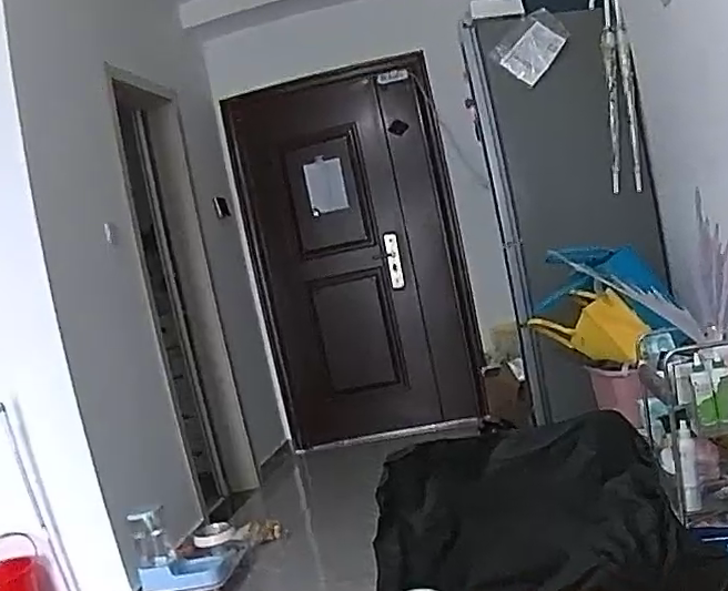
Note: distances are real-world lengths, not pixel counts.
what is distance between the spot at pixel (x=489, y=134) and the spot at pixel (x=303, y=324)

about 7.1 feet

Work out how far the spot at pixel (x=235, y=520) is from the camera's viewpoint.

about 11.5 feet

Find the distance between the spot at pixel (x=303, y=324) and the camera.

about 15.6 feet

Estimate the camera's range to the spot at pixel (x=489, y=134).

about 9.4 feet

Please give distance of the spot at pixel (x=407, y=128) from the spot at pixel (x=98, y=80).

about 6.1 feet

